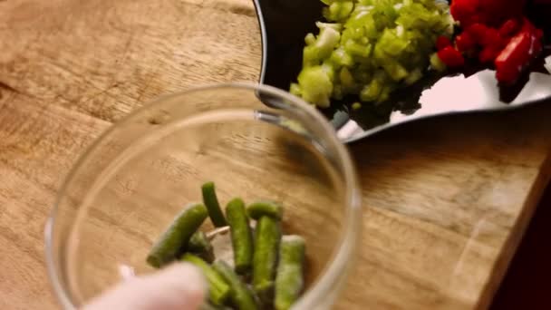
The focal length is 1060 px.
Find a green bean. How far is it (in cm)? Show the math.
Pixel: (265, 256)
Edges: (263, 302), (268, 217)
Apparent span = sqrt((268 - 263)**2 + (302 - 217)**2) = 85 px
Physical span ~ 3.0 cm
Distance = focal length * physical span / apparent span = 1060 * 3.0 / 85 = 37.4 cm
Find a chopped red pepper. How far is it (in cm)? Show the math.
Pixel: (517, 53)
Edges: (499, 82), (535, 27)
Apparent span = sqrt((535 - 499)**2 + (82 - 27)**2) = 66 px
Physical span ~ 2.4 cm
Distance = focal length * physical span / apparent span = 1060 * 2.4 / 66 = 38.5 cm
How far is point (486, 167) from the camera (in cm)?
38.4
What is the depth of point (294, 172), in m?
0.39
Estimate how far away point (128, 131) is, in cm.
38.4
